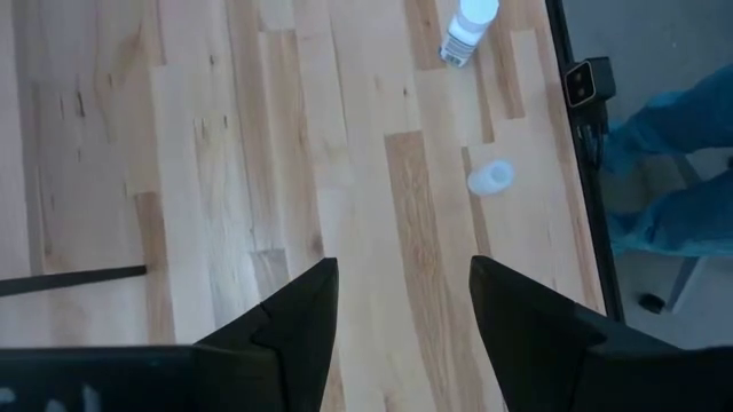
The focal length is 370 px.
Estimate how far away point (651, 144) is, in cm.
110.8
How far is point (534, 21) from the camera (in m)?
0.468
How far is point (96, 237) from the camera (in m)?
0.413
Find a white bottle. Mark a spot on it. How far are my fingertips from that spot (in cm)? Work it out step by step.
Where the fingertips would meet: pixel (404, 275), depth ≈ 11.0 cm
White bottle: pixel (474, 16), depth ≈ 37.5 cm
Ahead = object depth - fingertip depth = 37.5 - 11.0 = 26.5 cm
Right of the fingertips ≈ 9.6 cm
Down from the fingertips ≈ -21.6 cm
Straight-line distance = √(ahead² + right² + down²) = √(26.5² + 9.6² + (-21.6)²) = 35.5 cm
